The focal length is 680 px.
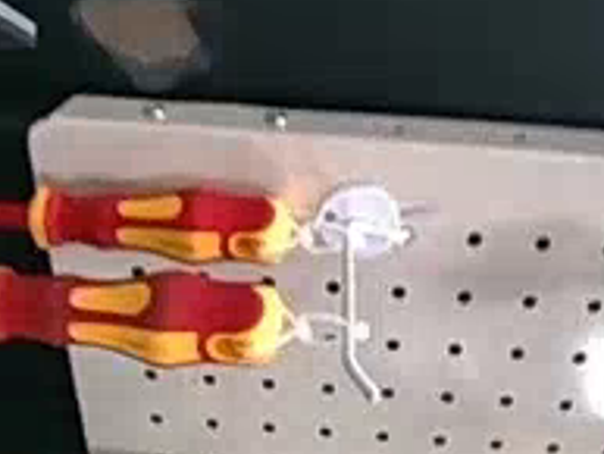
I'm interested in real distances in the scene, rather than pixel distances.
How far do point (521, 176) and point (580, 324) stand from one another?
0.08m

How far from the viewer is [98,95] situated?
0.33 metres

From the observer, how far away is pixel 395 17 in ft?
0.96

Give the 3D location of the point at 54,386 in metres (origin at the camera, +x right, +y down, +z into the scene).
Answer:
(-0.149, 0.097, 0.415)

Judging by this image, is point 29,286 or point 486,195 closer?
point 29,286

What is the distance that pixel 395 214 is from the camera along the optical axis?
0.914 feet

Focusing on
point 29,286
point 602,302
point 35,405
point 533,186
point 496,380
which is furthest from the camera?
point 35,405

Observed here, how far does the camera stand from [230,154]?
278mm

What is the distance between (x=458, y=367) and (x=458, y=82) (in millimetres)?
131

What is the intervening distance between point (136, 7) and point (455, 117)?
0.15 metres

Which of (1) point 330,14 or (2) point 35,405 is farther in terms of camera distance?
(2) point 35,405

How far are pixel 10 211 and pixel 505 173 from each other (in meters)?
0.20

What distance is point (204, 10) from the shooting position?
30.2cm

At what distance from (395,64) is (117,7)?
0.12m

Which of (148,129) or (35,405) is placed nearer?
(148,129)

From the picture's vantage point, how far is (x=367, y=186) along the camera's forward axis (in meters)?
0.28

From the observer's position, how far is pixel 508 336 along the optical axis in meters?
0.30

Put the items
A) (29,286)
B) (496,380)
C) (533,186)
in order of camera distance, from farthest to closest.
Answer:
(496,380) > (533,186) > (29,286)

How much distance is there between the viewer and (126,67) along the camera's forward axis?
0.32 metres

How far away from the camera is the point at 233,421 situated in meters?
0.34

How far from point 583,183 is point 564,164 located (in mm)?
12

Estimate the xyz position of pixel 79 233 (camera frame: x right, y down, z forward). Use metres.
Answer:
(-0.085, 0.003, 0.270)

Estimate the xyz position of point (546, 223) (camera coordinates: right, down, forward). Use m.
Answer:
(0.102, -0.001, 0.276)
